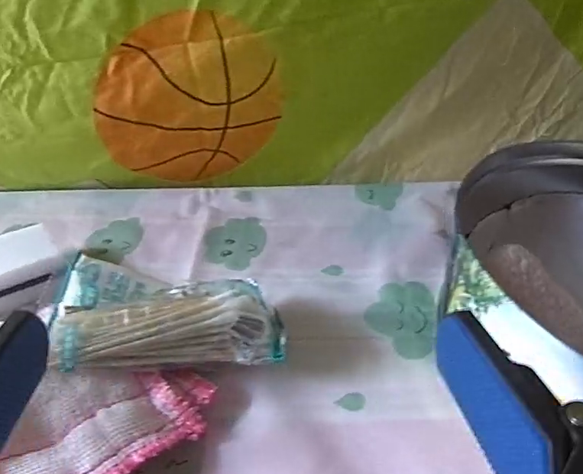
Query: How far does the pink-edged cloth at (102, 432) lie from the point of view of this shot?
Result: ~170 millimeters
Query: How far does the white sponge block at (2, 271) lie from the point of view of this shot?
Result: ~251 millimeters
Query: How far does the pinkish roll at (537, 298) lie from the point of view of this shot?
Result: ~191 millimeters
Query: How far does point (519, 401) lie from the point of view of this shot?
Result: ~78 millimeters
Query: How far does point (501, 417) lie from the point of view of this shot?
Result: ~83 millimeters
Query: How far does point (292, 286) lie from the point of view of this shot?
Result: ~289 millimeters
